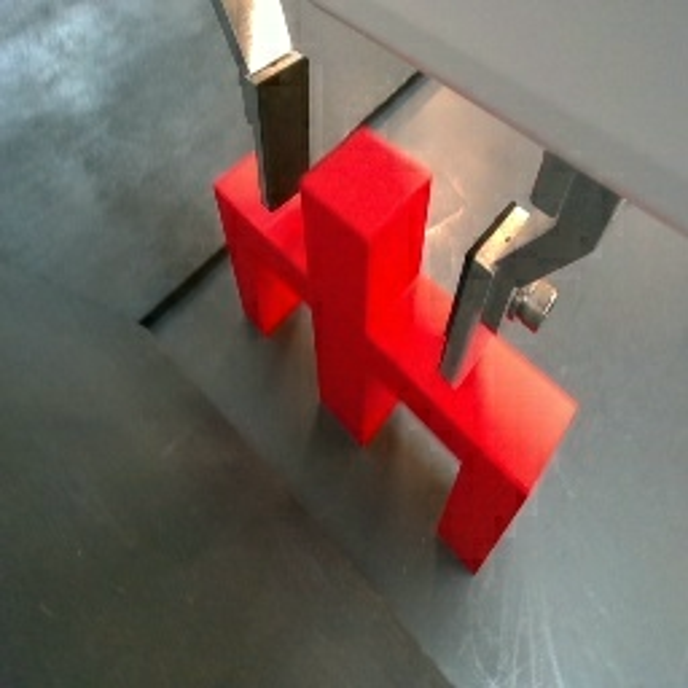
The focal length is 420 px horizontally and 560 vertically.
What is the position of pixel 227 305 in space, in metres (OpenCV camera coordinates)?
(-0.063, -0.018, 0.243)

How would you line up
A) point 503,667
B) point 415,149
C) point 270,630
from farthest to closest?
point 415,149 > point 503,667 > point 270,630

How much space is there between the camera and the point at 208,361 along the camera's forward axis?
0.225 m

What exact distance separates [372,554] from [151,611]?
0.096 meters

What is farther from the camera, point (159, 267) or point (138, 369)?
point (159, 267)

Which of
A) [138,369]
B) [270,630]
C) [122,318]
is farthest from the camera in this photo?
[122,318]

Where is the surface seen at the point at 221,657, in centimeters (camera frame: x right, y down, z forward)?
(-3.0, 6.0, 10.8)

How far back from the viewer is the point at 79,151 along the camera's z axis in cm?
21.7

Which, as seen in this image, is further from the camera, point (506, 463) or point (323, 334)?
point (323, 334)

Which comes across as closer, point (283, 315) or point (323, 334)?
point (323, 334)

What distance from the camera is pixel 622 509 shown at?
0.182m

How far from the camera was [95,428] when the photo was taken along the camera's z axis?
0.146 meters

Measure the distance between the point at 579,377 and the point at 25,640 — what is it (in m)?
0.230

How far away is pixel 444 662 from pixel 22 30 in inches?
11.40

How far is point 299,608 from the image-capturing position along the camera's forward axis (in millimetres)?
135

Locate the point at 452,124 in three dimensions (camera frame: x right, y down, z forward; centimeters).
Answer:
(8.8, -12.6, 31.6)

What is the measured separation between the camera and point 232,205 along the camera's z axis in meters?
0.183

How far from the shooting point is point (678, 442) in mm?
196

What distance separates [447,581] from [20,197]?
239mm

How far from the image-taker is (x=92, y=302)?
21.4 cm

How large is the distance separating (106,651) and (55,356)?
103mm

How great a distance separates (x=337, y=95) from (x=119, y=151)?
0.485 ft

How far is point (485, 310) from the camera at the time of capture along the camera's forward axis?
108mm
